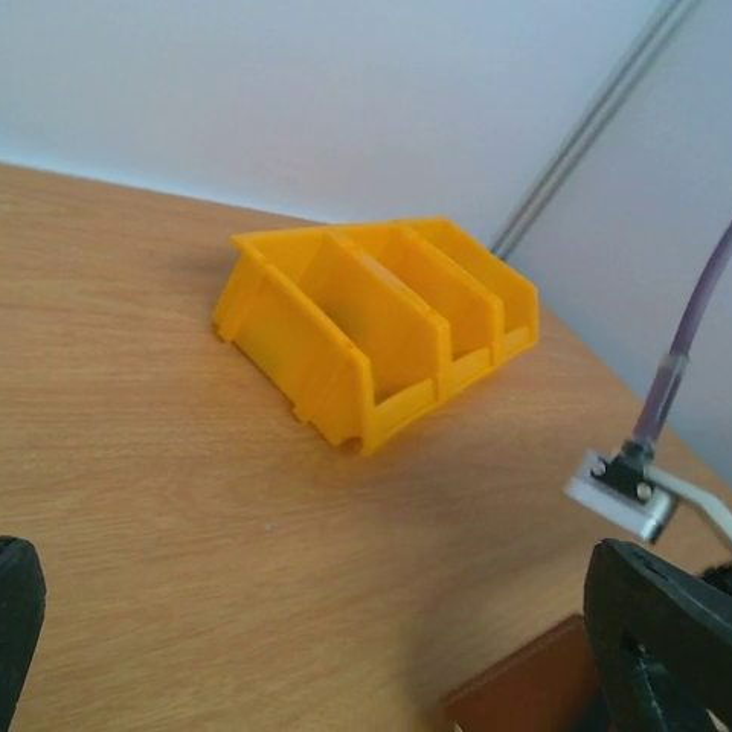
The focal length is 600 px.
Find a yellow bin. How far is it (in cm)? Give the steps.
Pixel: (369, 321)
Edges: (320, 226), (438, 404)
Apparent size = sqrt((438 - 320)**2 + (404 - 226)**2) = 214 px
Actual size ~ 18.0 cm
Depth = focal length * actual size / apparent size = 600 * 18.0 / 214 = 50.5 cm
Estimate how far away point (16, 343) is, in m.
0.371
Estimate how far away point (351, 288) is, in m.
0.508
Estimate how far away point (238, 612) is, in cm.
30.4
